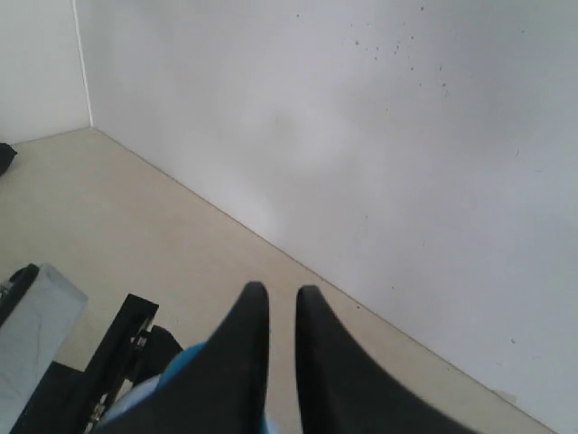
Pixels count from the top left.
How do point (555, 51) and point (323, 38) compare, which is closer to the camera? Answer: point (555, 51)
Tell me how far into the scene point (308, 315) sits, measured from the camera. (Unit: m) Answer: approx. 0.093 m
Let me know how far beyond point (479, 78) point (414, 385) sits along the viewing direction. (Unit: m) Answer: approx. 0.095 m
